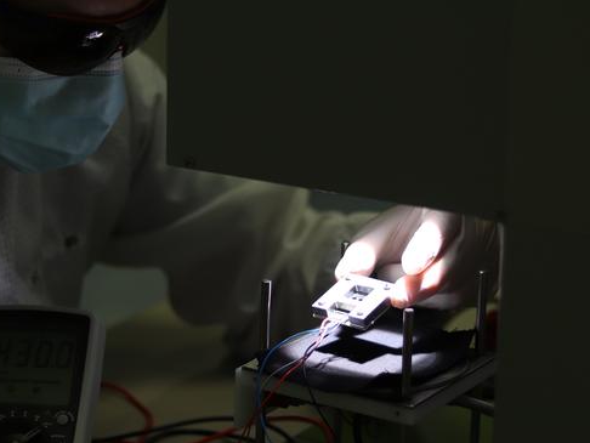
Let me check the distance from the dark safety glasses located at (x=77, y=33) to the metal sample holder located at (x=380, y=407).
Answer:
I'd say 39 centimeters.
